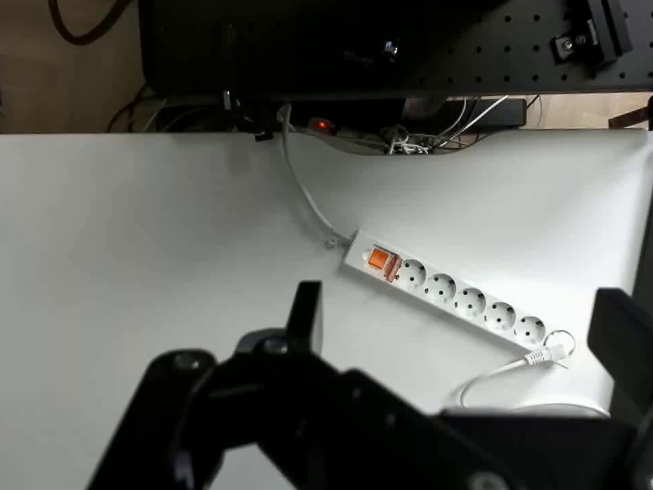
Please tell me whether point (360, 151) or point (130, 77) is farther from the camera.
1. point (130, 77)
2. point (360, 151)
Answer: 1
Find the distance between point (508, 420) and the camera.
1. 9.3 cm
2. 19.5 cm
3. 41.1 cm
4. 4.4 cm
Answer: 1
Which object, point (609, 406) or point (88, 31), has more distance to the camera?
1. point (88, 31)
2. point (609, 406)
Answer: 1
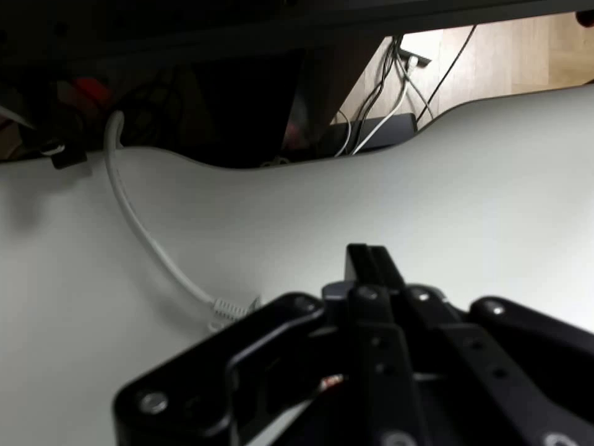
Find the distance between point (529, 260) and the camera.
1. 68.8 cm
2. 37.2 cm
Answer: 2
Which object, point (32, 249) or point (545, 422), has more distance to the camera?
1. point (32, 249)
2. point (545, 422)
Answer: 1
